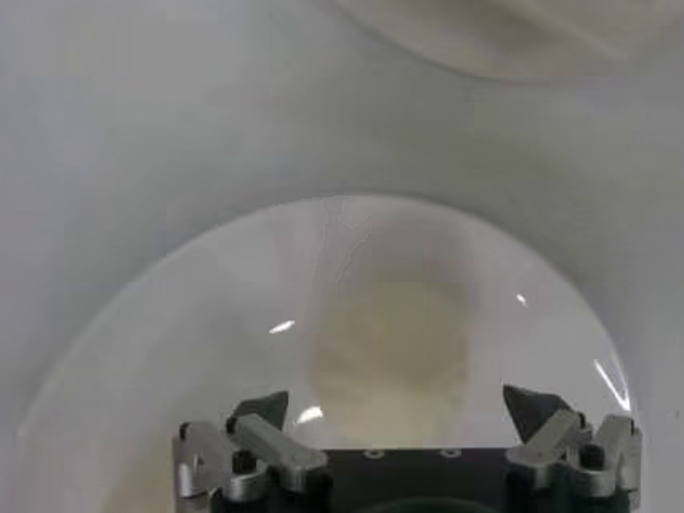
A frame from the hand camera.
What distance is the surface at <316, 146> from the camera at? ~26.8 cm.
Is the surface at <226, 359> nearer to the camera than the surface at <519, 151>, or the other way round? The surface at <226, 359>.
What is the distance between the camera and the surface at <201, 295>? ~23.5 cm.
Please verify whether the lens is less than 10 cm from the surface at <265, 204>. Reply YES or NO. NO.
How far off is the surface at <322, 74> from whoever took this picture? ~27.0 cm.
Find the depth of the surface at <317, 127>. ~26.8 cm.
